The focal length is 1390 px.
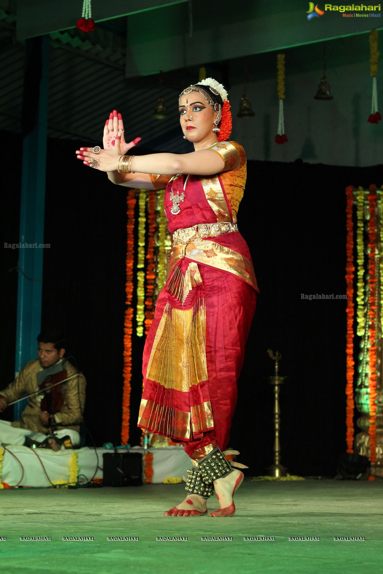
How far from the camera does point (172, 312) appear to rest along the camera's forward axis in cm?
491

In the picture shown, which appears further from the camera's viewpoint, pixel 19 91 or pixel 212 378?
pixel 19 91

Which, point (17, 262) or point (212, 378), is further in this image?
point (17, 262)

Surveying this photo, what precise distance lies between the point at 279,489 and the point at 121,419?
3.43 meters

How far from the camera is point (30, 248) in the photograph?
11.2 meters

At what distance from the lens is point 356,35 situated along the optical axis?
12.7 meters

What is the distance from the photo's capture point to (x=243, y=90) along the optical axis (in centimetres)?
1391

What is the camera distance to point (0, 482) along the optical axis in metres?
8.38

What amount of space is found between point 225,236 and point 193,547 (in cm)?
208

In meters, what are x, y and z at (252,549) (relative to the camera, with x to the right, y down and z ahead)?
(0.13, 0.56, 2.97)

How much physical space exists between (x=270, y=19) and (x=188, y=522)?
24.3ft

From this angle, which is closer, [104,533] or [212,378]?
[104,533]

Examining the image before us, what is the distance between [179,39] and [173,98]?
2.69 meters

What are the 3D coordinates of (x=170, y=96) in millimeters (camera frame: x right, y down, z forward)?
(-220, -1977, 14419)

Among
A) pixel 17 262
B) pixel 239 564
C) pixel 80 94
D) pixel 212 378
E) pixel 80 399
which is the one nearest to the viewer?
pixel 239 564

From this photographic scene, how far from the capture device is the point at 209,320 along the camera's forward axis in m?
4.80

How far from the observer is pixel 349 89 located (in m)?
13.1

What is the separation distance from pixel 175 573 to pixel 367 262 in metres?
9.92

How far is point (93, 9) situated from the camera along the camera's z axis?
1029 cm

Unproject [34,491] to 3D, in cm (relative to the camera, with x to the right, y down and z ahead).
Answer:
(-85, 111, 751)

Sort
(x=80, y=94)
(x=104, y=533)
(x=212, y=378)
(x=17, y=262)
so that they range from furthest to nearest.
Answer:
(x=80, y=94), (x=17, y=262), (x=212, y=378), (x=104, y=533)

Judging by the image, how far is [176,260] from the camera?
199 inches

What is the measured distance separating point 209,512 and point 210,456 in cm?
20
